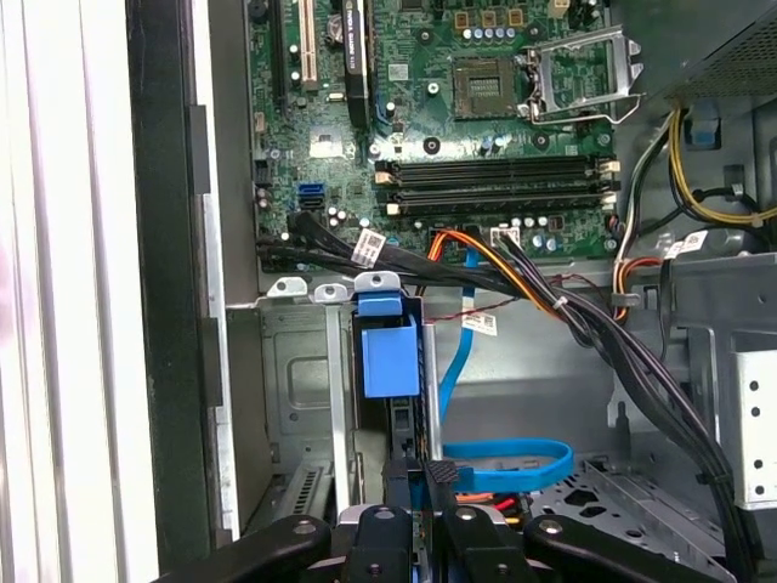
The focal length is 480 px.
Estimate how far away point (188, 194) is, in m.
0.167
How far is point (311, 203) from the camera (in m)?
0.317
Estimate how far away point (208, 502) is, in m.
0.168
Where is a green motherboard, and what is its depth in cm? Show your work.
Position in the image: (449, 85)
Opposite edges: (253, 130), (611, 130)
Size in pixels = 611 − 253 = 358 px
True size ≈ 24.4 cm
Depth = focal length × true size ÷ size in pixels = 480 × 24.4 ÷ 358 = 32.7 cm
